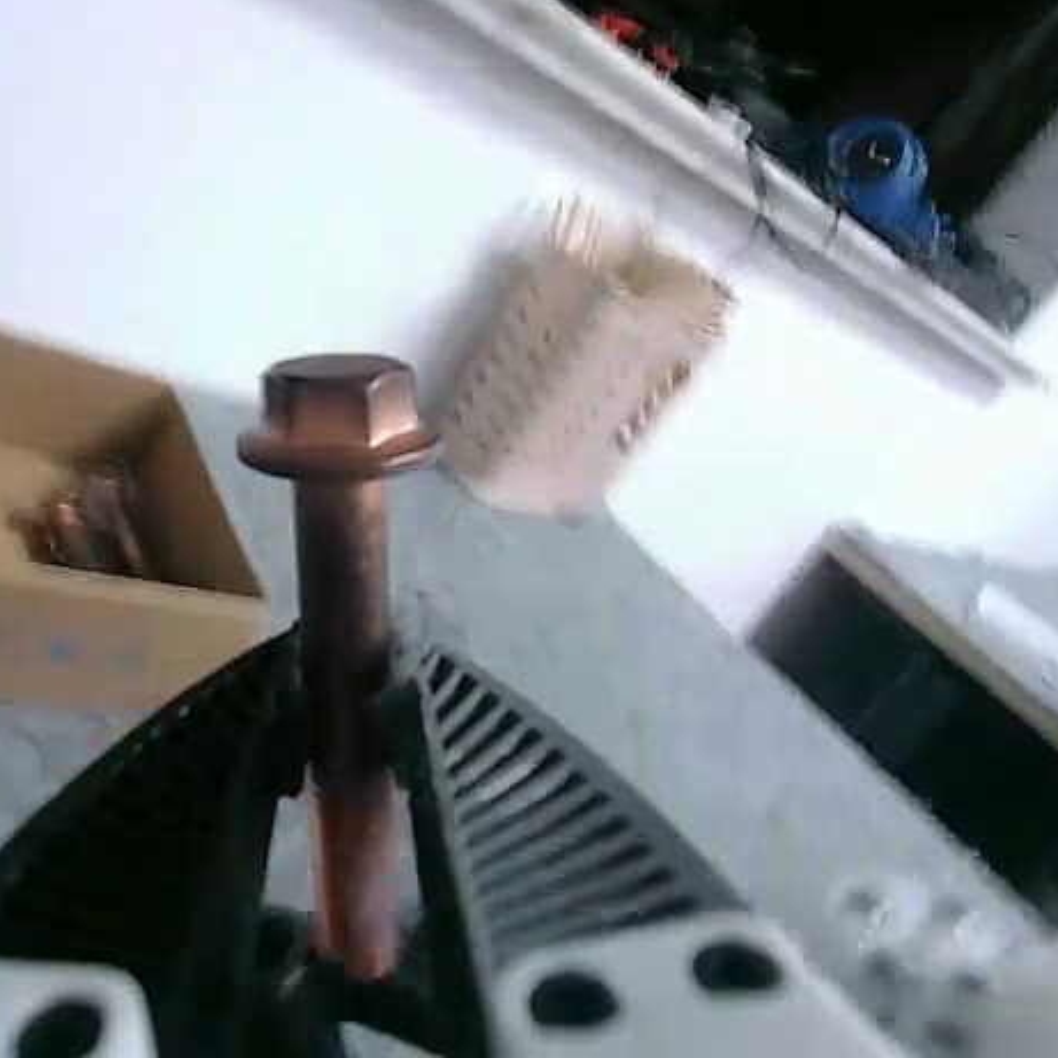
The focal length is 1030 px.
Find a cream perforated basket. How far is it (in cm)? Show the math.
Position in the image: (577, 382)
Endpoints: (494, 505), (656, 243)
Span in the image = sqrt((656 - 494)^2 + (505 - 243)^2) = 308 px
True span: about 17.8 cm
Depth = focal length * true span / span in the image = 1030 * 17.8 / 308 = 59.5 cm
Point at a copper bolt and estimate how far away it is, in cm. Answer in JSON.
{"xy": [343, 600], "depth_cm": 11.8}
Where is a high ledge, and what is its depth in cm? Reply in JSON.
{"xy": [680, 129], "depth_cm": 54.5}
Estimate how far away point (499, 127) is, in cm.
53.1
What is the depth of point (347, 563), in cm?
11.7
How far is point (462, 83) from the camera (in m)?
0.506
